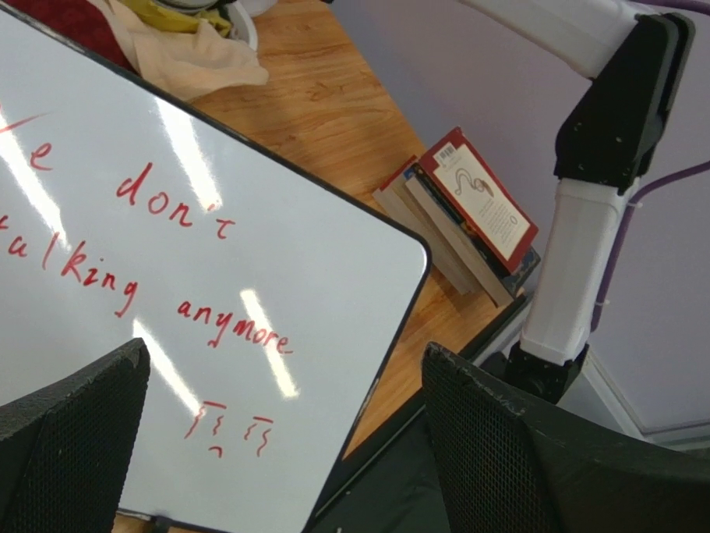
In the direction the gripper is pointing, how far off is the whiteboard seen at (38, 221)?
[A] 21.6 in
[B] 11.8 in
[C] 3.5 in
[D] 6.5 in
D
how far left or right do the fingers have to go to be in line with the whiteboard seen at (38, 221)
[A] 6.5 in to the right
[B] 6.5 in to the left
B
